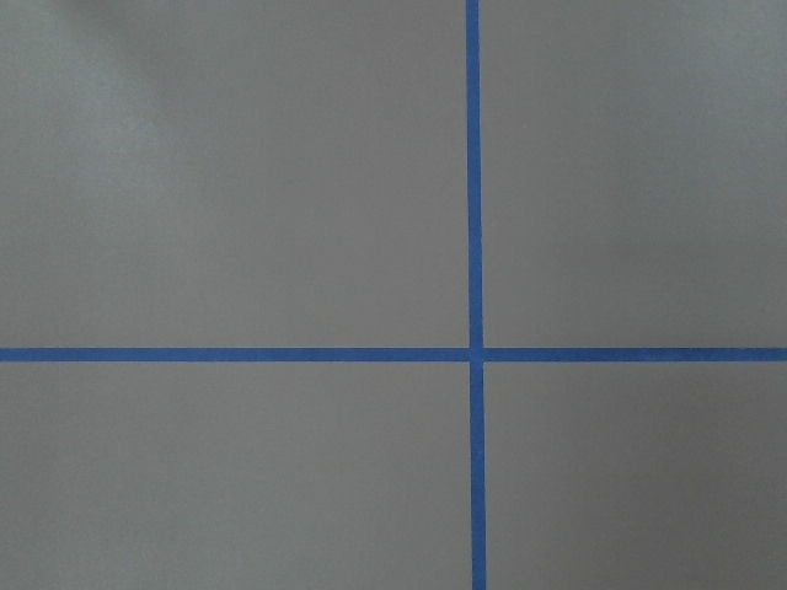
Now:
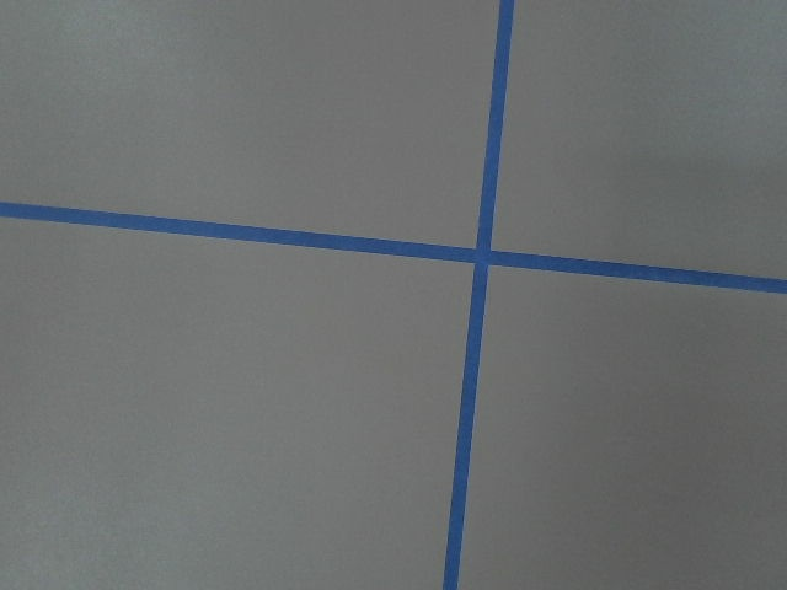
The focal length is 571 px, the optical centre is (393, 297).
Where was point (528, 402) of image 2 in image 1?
[537, 494]
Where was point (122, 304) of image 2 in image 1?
[139, 433]
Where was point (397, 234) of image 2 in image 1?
[393, 341]
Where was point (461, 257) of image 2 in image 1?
[456, 357]
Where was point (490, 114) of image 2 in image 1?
[468, 221]
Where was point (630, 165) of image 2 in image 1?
[606, 254]
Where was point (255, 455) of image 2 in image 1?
[275, 571]
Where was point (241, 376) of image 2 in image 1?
[256, 494]
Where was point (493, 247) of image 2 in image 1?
[486, 345]
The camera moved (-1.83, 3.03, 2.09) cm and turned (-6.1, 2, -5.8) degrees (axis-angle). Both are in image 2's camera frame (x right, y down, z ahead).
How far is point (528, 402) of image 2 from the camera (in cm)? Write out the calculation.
In image 1: (537, 494)
Lens distortion: small
Without the rotation = (537, 494) rotated by (6.1, -2, 5.8) degrees = (495, 439)
Disparity in y = 439 - 402 = 37 px
Pixels from centre = 439 - 297 = 142 px
Depth = (focal length · move down - pixels from centre · move ahead) / disparity = (571 · 3.03 - 142 · 2.09) / 37 = (1730.13 - 296.78) / 37 = 1433.35 / 37 = 38.7 cm
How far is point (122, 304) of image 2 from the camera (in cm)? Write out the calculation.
In image 1: (139, 433)
Lens distortion: small
Without the rotation = (139, 433) rotated by (6.1, -2, 5.8) degrees = (110, 345)
Disparity in y = 345 - 304 = 41 px
Pixels from centre = 345 - 297 = 48 px
Depth = (focal length · move down - pixels from centre · move ahead) / disparity = (571 · 3.03 - 48 · 2.09) / 41 = (1730.13 - 100.32) / 41 = 1629.81 / 41 = 39.8 cm
